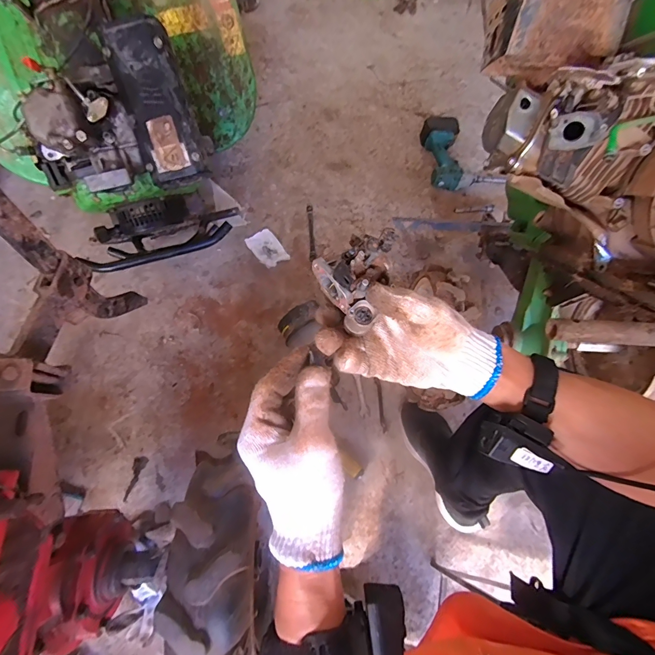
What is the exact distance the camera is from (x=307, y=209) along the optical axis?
3.640 ft

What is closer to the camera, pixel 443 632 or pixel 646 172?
pixel 646 172

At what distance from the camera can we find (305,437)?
276 millimetres

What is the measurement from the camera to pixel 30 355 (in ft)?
1.60

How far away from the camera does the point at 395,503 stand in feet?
2.58

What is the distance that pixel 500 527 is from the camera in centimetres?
77.9

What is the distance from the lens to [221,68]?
872mm

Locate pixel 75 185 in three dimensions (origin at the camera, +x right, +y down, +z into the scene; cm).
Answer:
(-49.0, -27.6, 69.3)

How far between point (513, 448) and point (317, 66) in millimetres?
1645

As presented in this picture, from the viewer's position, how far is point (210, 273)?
1.02 metres

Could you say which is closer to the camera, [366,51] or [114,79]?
[114,79]

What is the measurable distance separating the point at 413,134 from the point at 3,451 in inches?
56.83

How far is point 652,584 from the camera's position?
384 millimetres

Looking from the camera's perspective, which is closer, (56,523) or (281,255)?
(56,523)

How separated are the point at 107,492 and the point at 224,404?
28.8 cm

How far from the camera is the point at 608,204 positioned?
44.6 cm

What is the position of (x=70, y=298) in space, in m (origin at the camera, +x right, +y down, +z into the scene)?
(-0.384, -0.043, 0.531)

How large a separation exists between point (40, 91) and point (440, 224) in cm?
82.5

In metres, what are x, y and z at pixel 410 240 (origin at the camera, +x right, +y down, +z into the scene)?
(0.260, -0.273, 1.113)

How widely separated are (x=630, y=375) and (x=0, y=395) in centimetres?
109.0

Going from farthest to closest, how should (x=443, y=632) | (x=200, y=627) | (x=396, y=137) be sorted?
(x=396, y=137) → (x=443, y=632) → (x=200, y=627)

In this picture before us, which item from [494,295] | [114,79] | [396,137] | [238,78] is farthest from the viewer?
[396,137]
